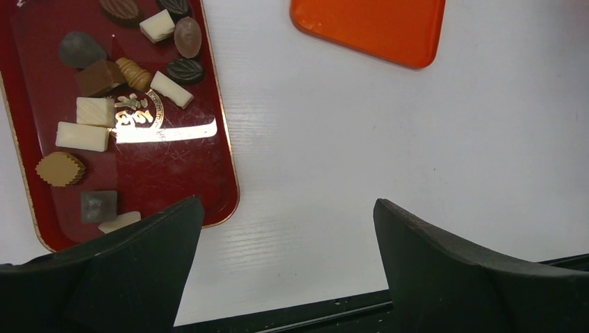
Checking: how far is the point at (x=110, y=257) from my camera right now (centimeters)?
Roughly 7.7 cm.
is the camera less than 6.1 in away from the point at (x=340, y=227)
No.
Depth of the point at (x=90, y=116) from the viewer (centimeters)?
Roughly 25.8 cm.
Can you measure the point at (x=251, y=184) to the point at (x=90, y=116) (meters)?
Roughly 0.154 m.
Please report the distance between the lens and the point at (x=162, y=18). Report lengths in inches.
Roughly 10.5 in.
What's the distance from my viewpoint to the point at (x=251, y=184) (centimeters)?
Roughly 31.2 cm.
